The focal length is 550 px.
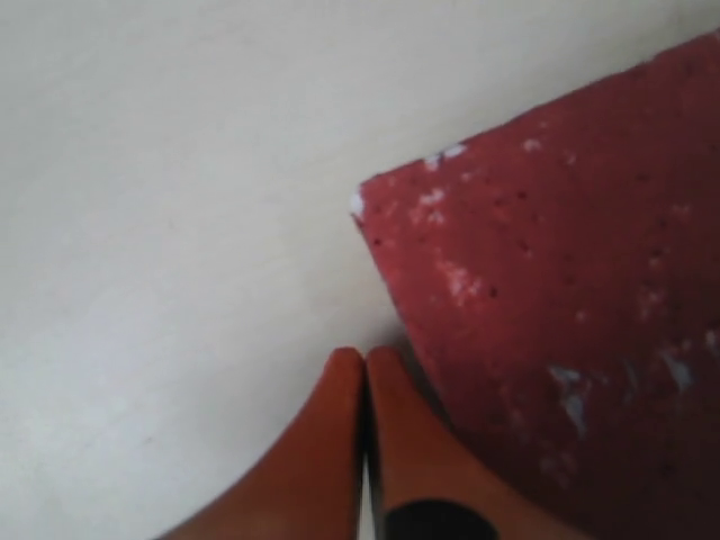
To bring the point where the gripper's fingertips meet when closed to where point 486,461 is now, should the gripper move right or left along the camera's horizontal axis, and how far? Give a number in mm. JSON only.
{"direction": "right", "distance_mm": 22}

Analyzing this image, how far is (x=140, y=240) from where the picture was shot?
143 millimetres

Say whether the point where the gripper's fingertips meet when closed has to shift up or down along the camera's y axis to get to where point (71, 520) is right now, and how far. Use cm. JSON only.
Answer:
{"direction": "down", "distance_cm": 3.7}

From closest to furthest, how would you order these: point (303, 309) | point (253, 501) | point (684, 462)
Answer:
point (253, 501) < point (684, 462) < point (303, 309)

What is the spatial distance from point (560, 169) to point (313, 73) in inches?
2.74

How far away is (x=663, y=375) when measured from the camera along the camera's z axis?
10.0 cm

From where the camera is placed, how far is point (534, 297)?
10.4 cm

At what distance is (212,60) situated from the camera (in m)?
0.145

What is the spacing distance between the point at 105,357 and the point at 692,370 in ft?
0.429

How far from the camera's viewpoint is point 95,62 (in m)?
0.146

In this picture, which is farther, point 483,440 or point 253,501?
point 483,440

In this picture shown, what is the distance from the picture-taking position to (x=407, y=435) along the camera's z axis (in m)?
0.082

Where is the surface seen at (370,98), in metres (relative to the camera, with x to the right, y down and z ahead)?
(0.003, -0.038, 0.143)

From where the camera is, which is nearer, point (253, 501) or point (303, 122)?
point (253, 501)

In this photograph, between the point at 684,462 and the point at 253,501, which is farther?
the point at 684,462

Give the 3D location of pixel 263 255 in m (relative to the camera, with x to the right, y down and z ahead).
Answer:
(-0.024, 0.003, 0.142)

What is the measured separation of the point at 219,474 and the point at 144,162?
0.081 meters

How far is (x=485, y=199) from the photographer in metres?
0.107

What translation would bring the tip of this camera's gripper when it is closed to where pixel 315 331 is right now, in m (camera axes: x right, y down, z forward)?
(-0.013, -0.010, 0.020)

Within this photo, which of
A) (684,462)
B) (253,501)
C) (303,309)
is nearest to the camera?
(253,501)

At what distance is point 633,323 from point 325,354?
0.071 meters

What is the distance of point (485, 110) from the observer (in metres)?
0.141

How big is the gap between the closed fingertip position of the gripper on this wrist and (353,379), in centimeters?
2.2

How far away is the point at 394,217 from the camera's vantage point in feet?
0.362

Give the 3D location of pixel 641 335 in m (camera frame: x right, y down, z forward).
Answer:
(0.051, 0.016, 0.101)

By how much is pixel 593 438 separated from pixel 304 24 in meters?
0.116

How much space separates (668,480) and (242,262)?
0.334 feet
